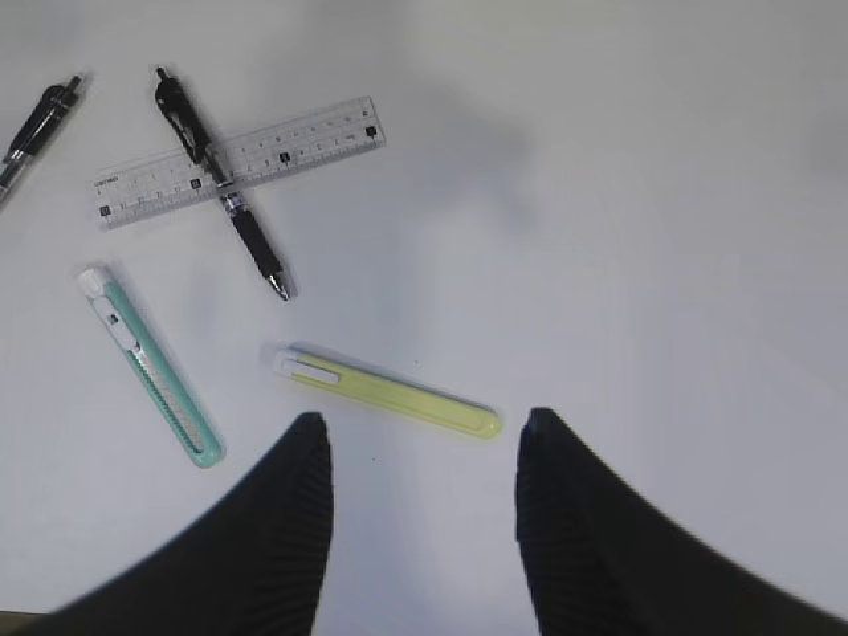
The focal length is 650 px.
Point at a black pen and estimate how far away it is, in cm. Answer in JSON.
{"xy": [172, 100], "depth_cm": 36.0}
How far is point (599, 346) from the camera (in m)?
0.356
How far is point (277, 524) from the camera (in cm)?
8.1
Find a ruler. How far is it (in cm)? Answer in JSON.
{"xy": [151, 186], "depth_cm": 35.6}
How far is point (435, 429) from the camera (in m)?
0.361
